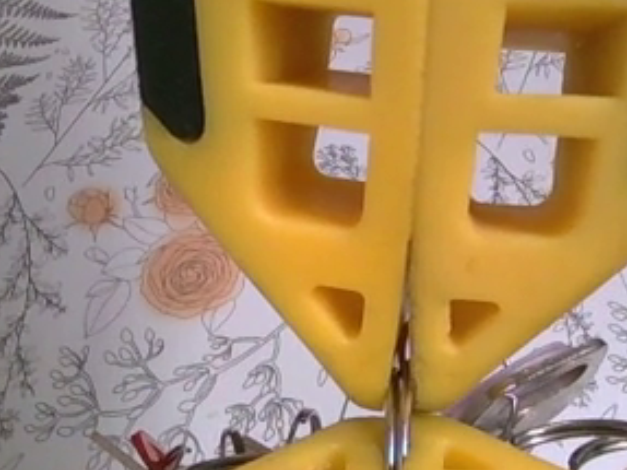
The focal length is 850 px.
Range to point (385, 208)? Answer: Approximately 7.8 cm.
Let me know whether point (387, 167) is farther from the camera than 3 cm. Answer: Yes.
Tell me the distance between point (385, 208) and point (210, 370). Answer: Approximately 24.6 cm.
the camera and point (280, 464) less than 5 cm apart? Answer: No.
